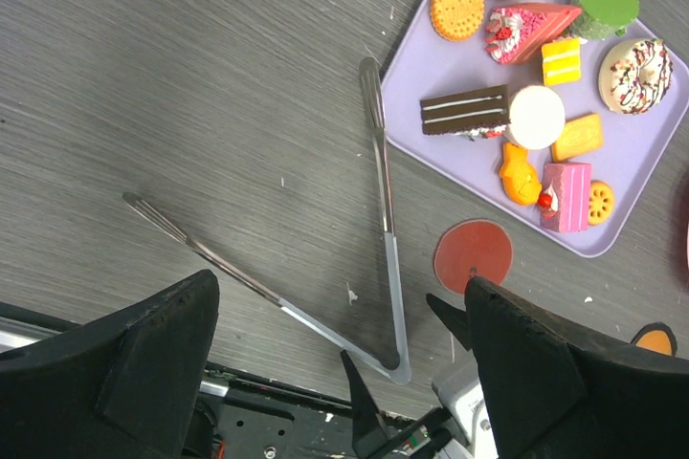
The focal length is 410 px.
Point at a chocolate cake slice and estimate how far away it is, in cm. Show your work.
Position in the image: (469, 114)
Edge pixels: (423, 123), (508, 109)
Apparent span = √((508 − 423)² + (123 − 109)²) = 86 px
Real span ≈ 6.9 cm
Depth = focal length × real span / apparent span = 410 × 6.9 / 86 = 32.9 cm
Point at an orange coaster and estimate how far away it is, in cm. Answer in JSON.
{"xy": [474, 248], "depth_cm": 40.6}
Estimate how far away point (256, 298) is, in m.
0.358
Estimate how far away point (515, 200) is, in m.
0.395
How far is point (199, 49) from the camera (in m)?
0.307
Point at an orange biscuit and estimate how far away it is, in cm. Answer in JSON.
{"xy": [452, 28], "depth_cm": 34.2}
